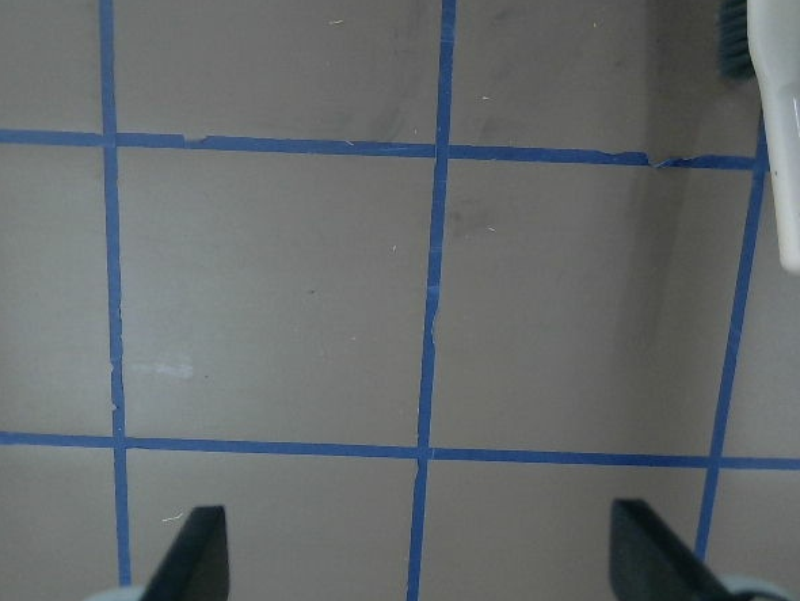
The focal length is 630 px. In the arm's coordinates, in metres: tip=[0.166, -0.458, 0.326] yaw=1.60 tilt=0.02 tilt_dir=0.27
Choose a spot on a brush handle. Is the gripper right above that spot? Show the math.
Brush handle: pixel (770, 72)
Spot straight below the gripper: (386, 314)
Error right in the picture ≈ 0.250 m
Error up in the picture ≈ 0.162 m
Picture right, in the arm's axes = (cos(yaw), sin(yaw)) = (cos(1.60), sin(1.60)) = (-0.029, 1.000)
Picture up, in the arm's axes = (-sin(yaw), cos(yaw)) = (-1.000, -0.029)
Move = error right × picture right + error up × picture up = 0.250 × (-0.029, 1.000) + 0.162 × (-1.000, -0.029) = (-0.169, 0.245) m
Goal = tip + move = (0.166, -0.458) + (-0.169, 0.245) = (-0.003, -0.213) m
Distance to move = √((-0.169)² + 0.245²) = 0.298 m
Lined up (within 0.02 m)? 0.298 ≥ 0.02, so no
